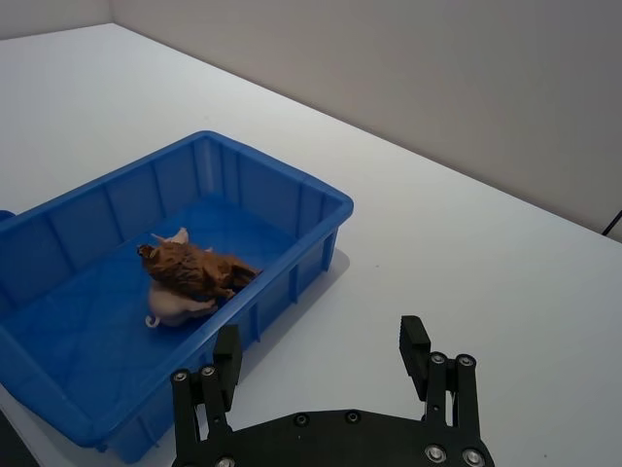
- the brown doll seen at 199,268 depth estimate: 270 millimeters
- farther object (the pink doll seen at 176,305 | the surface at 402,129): the surface at 402,129
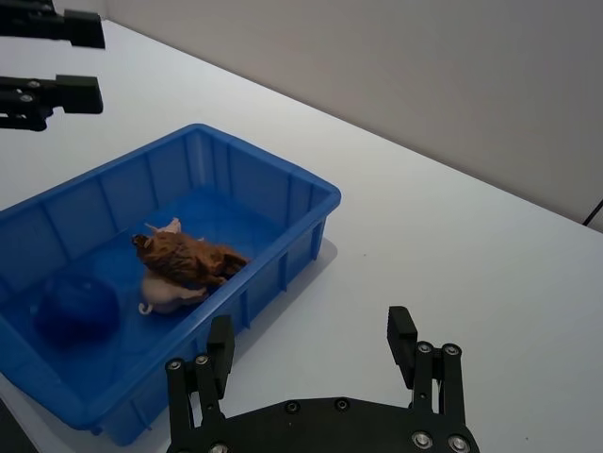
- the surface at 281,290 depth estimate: 316 millimeters
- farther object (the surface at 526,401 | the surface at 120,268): the surface at 120,268
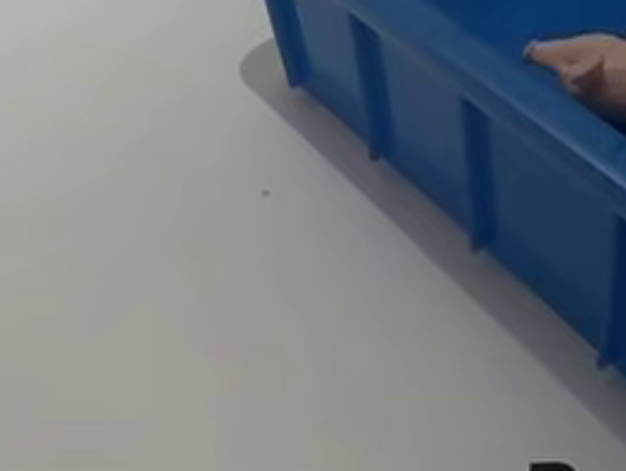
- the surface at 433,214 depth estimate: 263 millimeters
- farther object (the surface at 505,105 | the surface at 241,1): the surface at 241,1
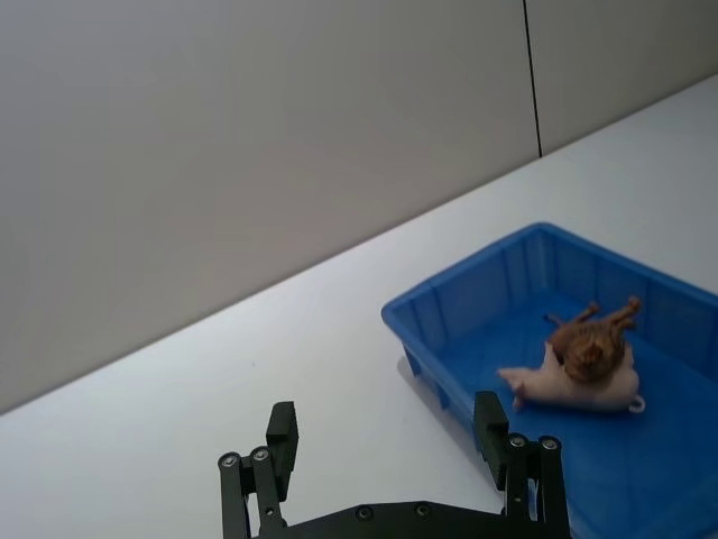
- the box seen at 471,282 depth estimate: 394 millimeters
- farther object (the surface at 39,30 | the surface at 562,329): the surface at 39,30
